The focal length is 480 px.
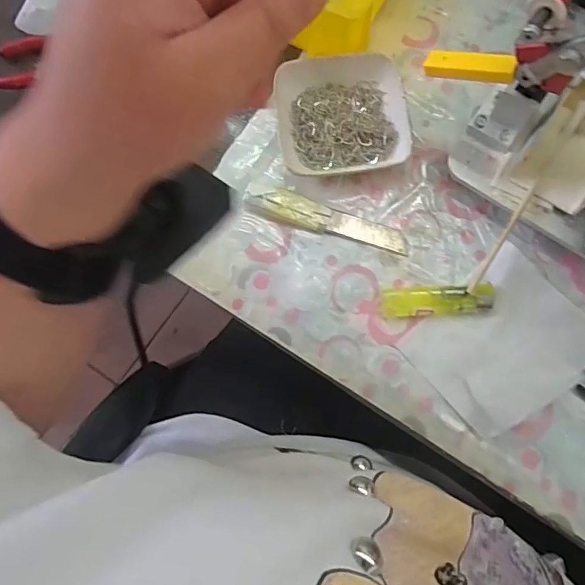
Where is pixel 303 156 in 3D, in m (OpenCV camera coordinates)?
(0.009, -0.103, 0.349)

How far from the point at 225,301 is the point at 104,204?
0.170m

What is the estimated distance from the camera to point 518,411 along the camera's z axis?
313 mm

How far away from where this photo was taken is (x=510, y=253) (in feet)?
1.070

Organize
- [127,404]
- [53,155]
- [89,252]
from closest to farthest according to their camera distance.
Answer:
[53,155], [89,252], [127,404]

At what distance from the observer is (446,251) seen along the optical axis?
33.9 centimetres

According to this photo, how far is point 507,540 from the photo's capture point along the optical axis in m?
0.256

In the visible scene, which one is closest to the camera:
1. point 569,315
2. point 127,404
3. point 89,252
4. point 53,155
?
point 53,155

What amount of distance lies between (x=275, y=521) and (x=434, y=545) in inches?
3.39

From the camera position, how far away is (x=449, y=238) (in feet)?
1.118

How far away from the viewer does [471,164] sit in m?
0.326

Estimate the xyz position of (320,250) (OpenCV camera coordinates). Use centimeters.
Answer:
(2.1, -3.2, 34.4)

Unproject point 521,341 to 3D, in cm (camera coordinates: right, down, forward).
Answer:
(15.9, 3.3, 32.1)

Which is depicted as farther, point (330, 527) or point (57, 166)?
point (330, 527)

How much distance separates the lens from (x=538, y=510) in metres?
0.308

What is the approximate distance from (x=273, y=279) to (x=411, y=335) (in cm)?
10.5

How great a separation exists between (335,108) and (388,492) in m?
0.261

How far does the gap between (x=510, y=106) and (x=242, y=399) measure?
1.074 feet

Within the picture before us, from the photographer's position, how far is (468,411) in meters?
0.318

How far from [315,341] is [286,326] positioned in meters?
0.023

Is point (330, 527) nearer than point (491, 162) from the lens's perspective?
Yes

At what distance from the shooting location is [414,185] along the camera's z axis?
0.348m

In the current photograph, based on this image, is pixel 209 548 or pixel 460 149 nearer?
pixel 209 548
